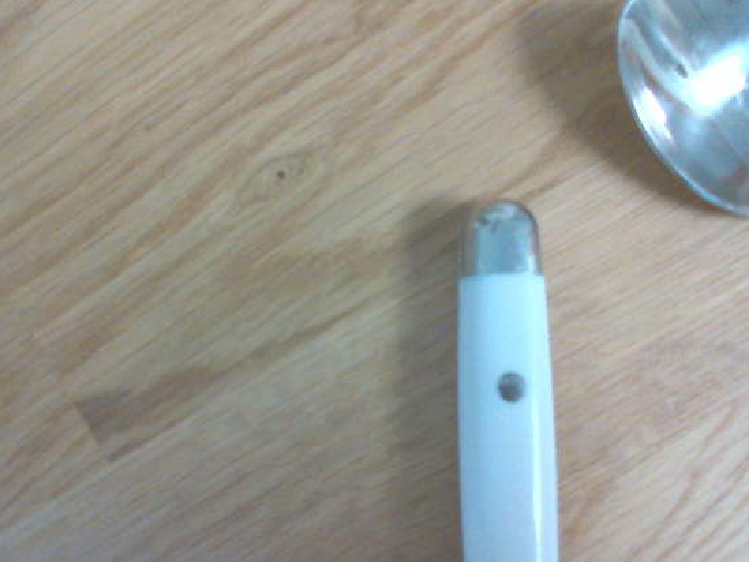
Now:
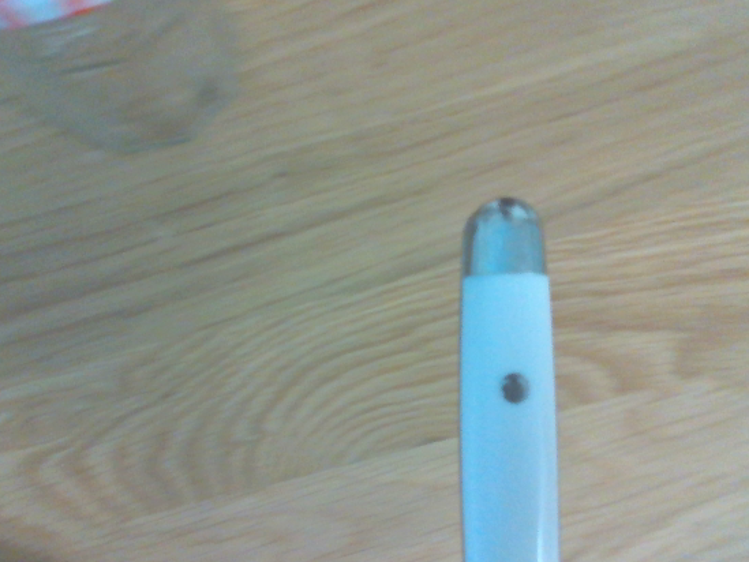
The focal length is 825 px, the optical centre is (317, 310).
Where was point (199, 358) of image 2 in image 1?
out of view
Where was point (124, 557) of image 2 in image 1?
out of view
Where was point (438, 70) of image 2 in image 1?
out of view
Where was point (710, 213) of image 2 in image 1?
out of view
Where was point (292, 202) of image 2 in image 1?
out of view
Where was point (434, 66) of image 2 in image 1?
out of view
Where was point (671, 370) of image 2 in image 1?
out of view
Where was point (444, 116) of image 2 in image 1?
out of view
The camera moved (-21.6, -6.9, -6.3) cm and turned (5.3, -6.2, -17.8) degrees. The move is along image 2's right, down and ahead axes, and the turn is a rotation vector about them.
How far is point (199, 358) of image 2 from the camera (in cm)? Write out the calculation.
In image 1: out of view, so can't triangulate
Depth by eye ≈ 23.5 cm
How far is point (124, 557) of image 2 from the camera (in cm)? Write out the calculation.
In image 1: out of view, so can't triangulate
Depth by eye ≈ 22.7 cm
